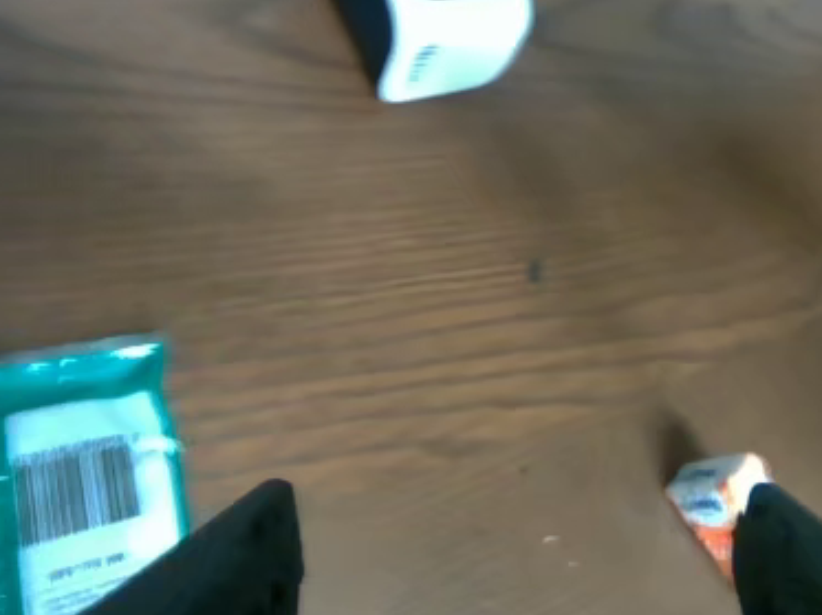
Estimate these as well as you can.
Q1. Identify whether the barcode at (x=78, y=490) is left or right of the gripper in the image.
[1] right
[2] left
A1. [2]

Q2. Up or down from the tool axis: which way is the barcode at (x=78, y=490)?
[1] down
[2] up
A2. [1]

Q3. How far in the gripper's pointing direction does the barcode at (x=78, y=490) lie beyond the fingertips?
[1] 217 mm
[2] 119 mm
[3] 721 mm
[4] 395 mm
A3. [2]

